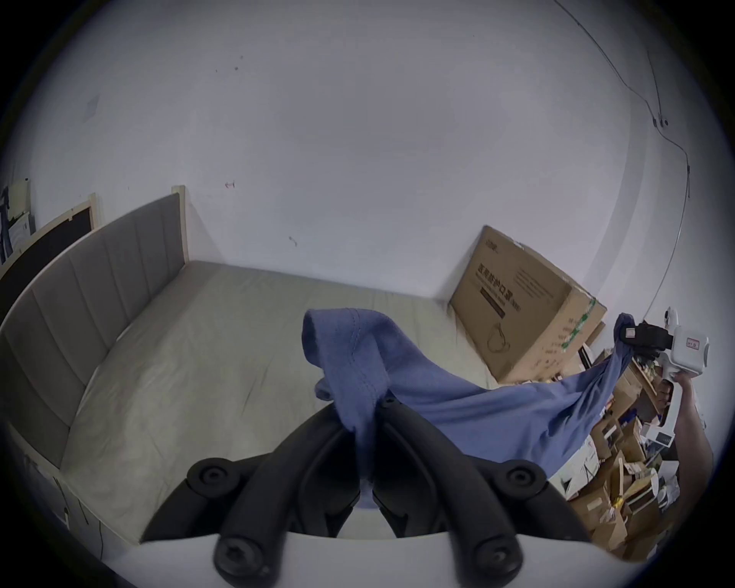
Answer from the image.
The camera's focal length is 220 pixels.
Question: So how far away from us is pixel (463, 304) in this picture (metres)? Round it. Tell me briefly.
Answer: Somewhere near 1.13 m.

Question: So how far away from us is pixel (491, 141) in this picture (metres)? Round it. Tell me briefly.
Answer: Somewhere near 0.76 m.

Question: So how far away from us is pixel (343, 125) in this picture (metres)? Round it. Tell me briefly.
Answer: Somewhere near 0.70 m.

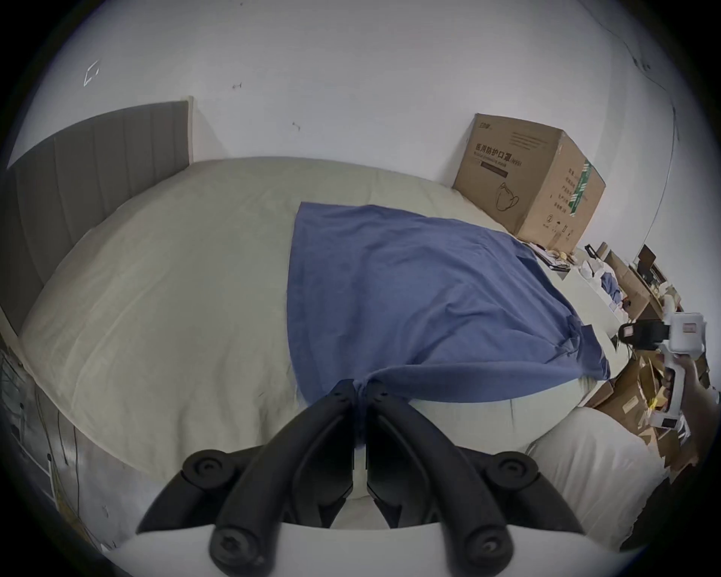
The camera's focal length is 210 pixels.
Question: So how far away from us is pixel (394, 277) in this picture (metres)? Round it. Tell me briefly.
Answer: Somewhere near 0.30 m.

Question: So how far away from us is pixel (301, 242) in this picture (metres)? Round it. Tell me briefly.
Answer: Somewhere near 0.33 m.

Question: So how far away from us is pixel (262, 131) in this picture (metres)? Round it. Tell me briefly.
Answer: Somewhere near 0.80 m.

